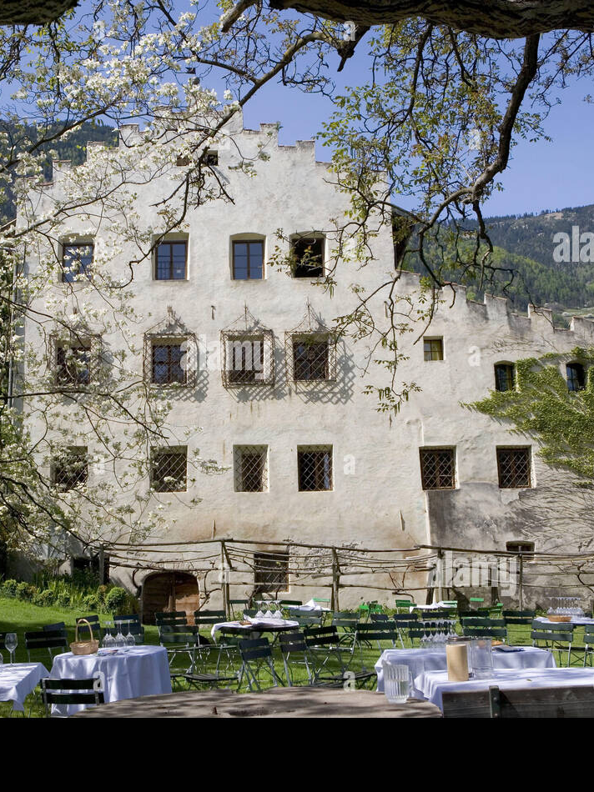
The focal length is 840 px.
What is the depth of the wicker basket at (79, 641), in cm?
909.4
